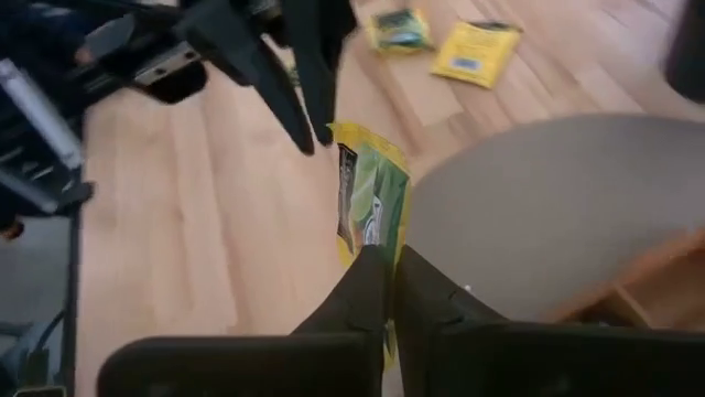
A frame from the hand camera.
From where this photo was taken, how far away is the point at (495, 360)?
Maybe 1.6 inches.
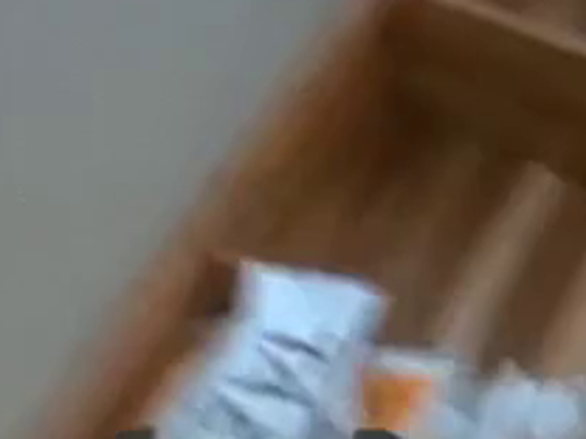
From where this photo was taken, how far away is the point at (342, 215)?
Maybe 8.9 inches.
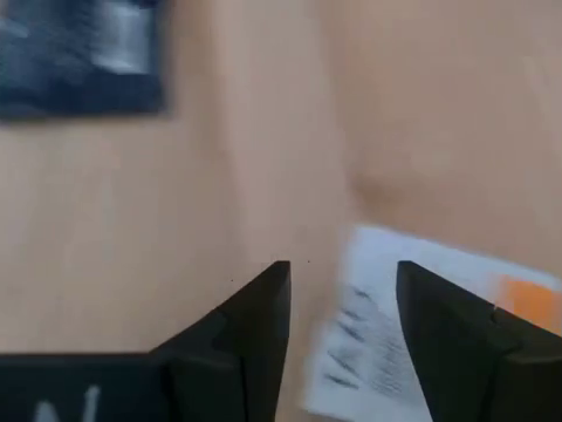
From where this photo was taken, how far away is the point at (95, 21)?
Maybe 6.3 inches.
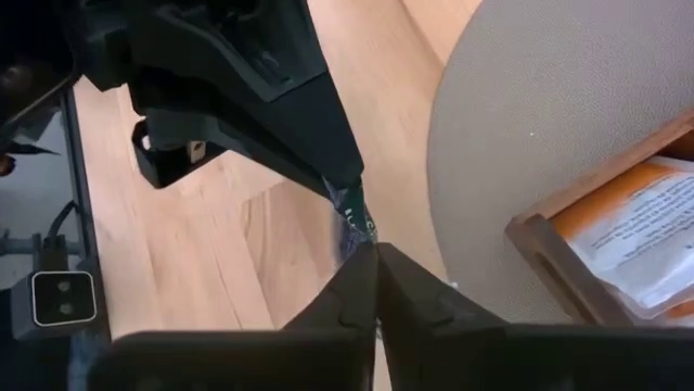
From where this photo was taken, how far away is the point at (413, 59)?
Maybe 9.9 inches.
